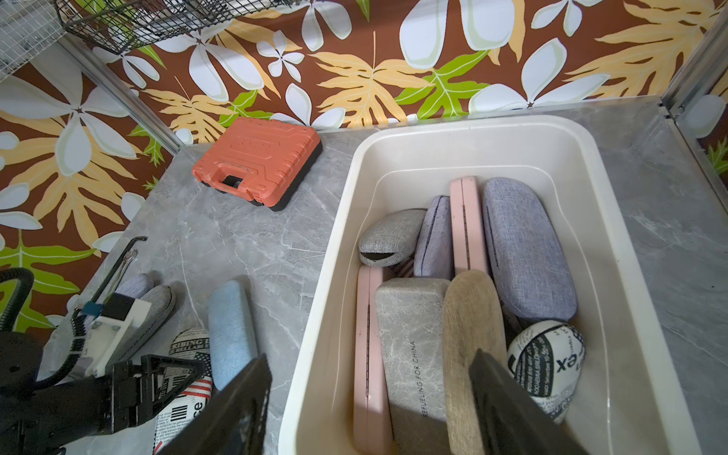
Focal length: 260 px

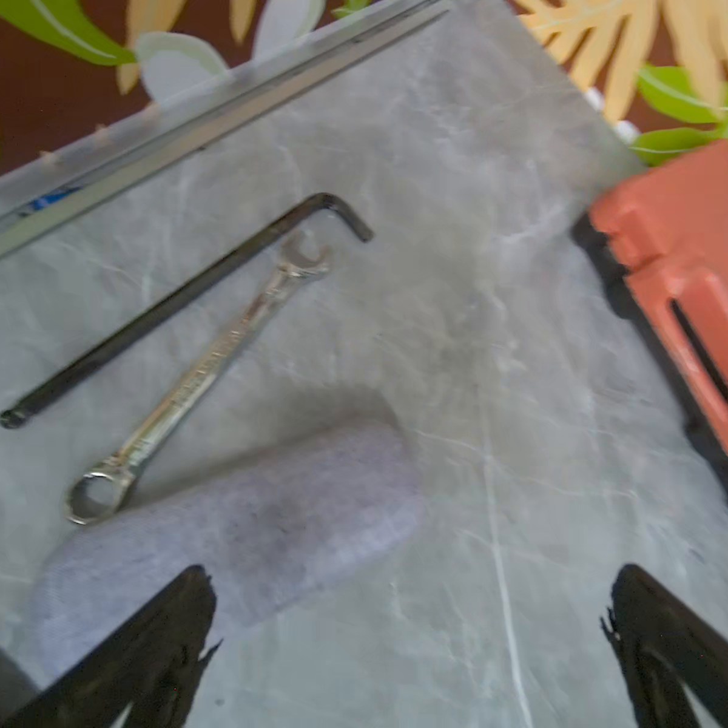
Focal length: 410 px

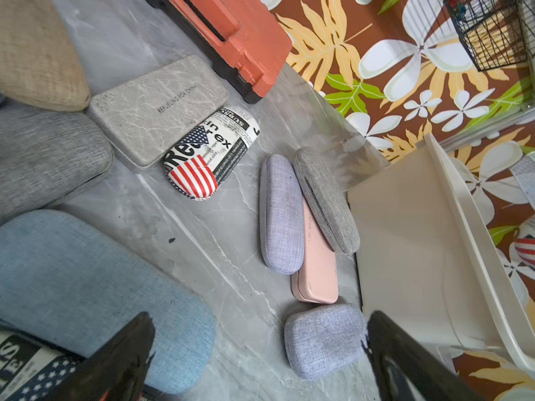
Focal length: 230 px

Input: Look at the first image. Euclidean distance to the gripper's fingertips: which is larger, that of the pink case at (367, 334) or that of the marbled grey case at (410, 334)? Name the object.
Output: The pink case
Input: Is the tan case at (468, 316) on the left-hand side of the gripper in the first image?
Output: No
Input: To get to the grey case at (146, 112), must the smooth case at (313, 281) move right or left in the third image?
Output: Left
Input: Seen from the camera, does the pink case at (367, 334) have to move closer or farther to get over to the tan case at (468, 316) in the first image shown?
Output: Closer
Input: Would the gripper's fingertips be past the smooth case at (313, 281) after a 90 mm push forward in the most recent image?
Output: No
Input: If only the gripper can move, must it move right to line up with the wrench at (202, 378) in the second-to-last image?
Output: No
